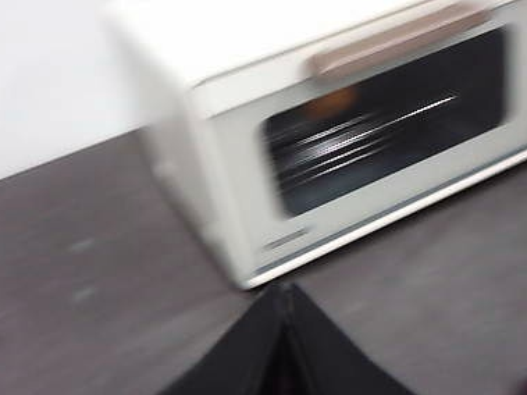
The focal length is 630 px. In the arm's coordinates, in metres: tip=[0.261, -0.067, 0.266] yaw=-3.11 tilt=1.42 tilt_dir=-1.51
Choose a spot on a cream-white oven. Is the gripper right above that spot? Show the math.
Cream-white oven: pixel (384, 79)
Where the gripper would land: below the picture
Gap right in the picture ~ 0.058 m
Gap up in the picture ~ 0.332 m
Picture right, in the arm's axes = (cos(yaw), sin(yaw)) = (cos(-3.11), sin(-3.11)) = (-1.000, -0.032)
Picture up, in the arm's axes = (-sin(yaw), cos(yaw)) = (0.032, -1.000)
Move = gap right * picture right + gap up * picture up = 0.058 * (-1.000, -0.032) + 0.332 * (0.032, -1.000) = (-0.047, -0.334) m
Target = tip + move = (0.261, -0.067) + (-0.047, -0.334) = (0.214, -0.401) m
Length of the move = sqrt((-0.047)**2 + (-0.334)**2) = 0.337 m
Lined up (within 0.02 m)? 0.337 >= 0.02, so no
